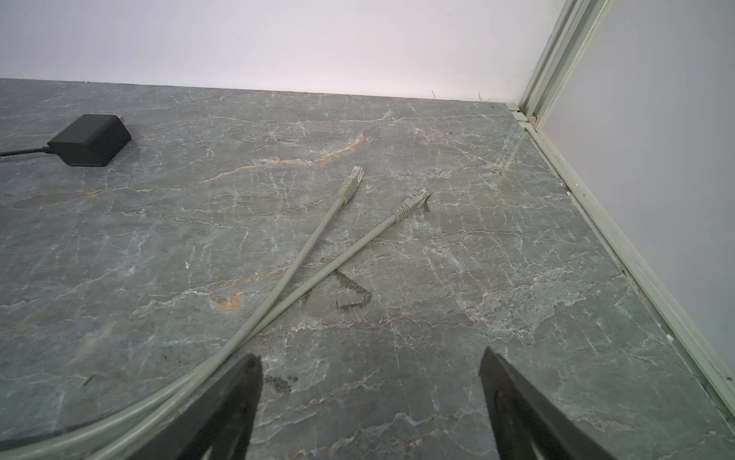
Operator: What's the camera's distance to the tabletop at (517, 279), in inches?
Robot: 8.0 inches
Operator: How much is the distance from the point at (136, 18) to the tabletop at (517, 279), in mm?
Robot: 532 millimeters
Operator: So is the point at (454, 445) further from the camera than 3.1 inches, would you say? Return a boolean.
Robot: true
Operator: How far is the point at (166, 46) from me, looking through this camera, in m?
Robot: 0.360 meters
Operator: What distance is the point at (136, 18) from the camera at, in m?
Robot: 0.339 meters
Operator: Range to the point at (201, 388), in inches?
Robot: 5.8 inches
